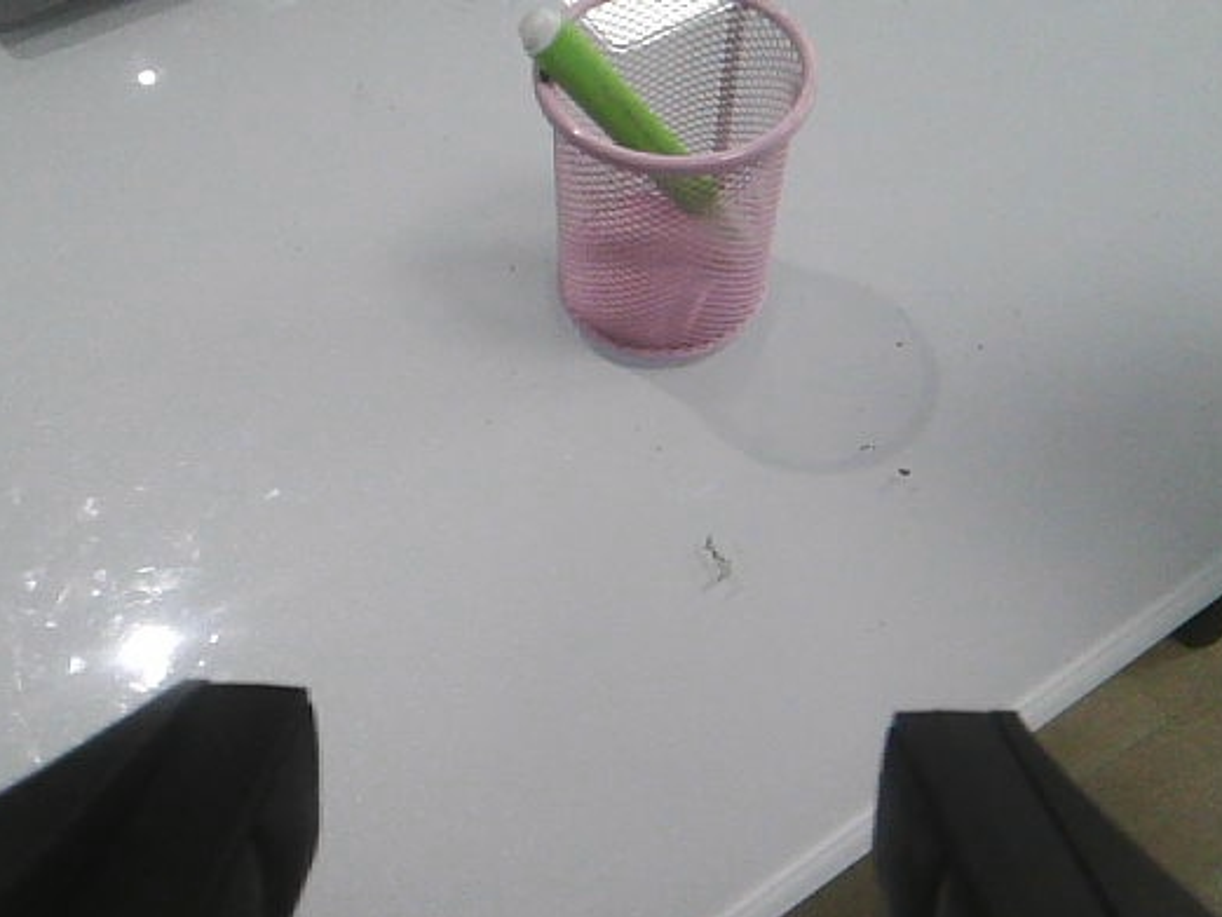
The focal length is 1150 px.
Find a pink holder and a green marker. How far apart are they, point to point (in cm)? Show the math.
Pink holder: at (662, 275), depth ≈ 39.0 cm
Green marker: at (557, 41), depth ≈ 34.6 cm
Offset in the image plane ≈ 6.9 cm
Depth offset = 39.0 − 34.6 = 4.4 cm
Straight-line distance = √(offset in the image plane² + depth offset²) = √(6.9² + 4.4²) = 8.2 cm
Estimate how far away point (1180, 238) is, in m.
0.456
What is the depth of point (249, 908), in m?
0.091
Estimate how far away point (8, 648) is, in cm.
37.1
